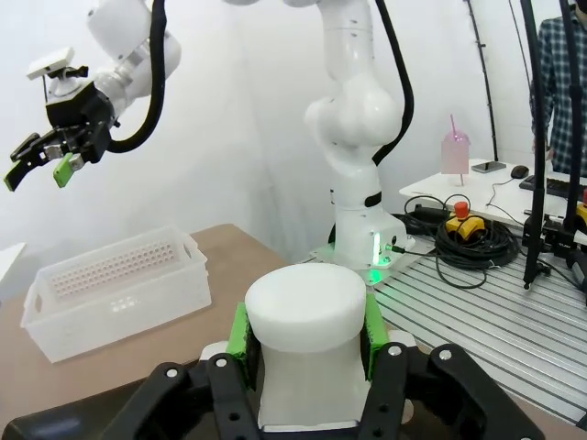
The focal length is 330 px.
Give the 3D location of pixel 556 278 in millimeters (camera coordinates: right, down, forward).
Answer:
(581, 120, 563)

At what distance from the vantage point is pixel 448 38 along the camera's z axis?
179.5 centimetres

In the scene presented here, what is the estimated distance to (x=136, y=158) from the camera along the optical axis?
3.837 feet

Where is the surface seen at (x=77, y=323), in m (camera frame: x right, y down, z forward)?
(-0.281, 0.129, 0.356)

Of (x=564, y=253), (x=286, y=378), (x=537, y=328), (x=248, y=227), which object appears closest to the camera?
(x=286, y=378)

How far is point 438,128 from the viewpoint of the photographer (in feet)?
6.18

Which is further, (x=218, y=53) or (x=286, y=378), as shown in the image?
(x=218, y=53)

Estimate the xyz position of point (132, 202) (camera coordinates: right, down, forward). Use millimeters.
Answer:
(-630, -86, 1197)

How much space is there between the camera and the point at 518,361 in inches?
16.18

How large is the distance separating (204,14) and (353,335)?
4.679 feet

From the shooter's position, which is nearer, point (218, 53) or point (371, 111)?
point (371, 111)

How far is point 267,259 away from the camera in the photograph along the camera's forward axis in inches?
22.73

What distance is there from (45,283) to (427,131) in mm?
1973

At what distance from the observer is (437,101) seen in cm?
183.4

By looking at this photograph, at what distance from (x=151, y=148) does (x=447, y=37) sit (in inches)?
75.68

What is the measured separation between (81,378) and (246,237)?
42.7 cm

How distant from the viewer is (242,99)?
4.341ft

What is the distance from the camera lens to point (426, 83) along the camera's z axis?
5.783 ft

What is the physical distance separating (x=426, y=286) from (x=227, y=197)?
3.119 ft

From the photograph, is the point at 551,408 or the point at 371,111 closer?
the point at 551,408

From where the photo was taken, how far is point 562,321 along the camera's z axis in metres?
0.45

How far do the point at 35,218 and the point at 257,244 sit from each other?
98.6 cm

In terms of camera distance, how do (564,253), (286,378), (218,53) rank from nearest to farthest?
(286,378)
(564,253)
(218,53)
